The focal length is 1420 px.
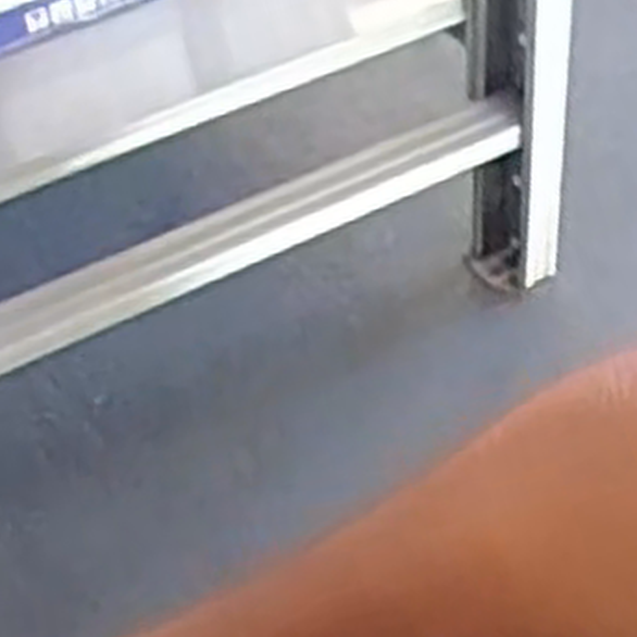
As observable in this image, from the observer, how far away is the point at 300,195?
3.659ft

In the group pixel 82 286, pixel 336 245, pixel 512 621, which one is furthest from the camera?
pixel 336 245

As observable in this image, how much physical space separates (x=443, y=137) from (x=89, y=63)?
0.980 ft

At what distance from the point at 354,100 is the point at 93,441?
546 mm

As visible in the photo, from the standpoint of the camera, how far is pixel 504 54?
1.198 m

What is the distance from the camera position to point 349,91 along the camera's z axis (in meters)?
1.549

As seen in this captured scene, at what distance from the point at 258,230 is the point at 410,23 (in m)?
0.204

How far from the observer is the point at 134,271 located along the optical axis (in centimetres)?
103.9

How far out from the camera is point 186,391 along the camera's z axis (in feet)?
3.993

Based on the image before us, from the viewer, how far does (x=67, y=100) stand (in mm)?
1164

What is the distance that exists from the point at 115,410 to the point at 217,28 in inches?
13.31

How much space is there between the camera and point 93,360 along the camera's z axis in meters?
1.180

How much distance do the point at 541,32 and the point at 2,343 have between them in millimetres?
490

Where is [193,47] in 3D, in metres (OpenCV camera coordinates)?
(-0.107, -0.231, 1.193)

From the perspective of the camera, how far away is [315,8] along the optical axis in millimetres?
1208

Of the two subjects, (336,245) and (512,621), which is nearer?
(512,621)

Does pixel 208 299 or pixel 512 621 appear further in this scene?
pixel 208 299

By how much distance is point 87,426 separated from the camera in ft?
3.962

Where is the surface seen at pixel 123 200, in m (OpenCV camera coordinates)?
(-0.189, -0.113, 1.357)

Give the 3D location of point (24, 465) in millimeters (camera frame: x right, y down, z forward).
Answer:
(-227, 114, 1099)

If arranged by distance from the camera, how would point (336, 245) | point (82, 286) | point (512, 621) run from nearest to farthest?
point (512, 621), point (82, 286), point (336, 245)

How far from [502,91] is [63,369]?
43.5 centimetres
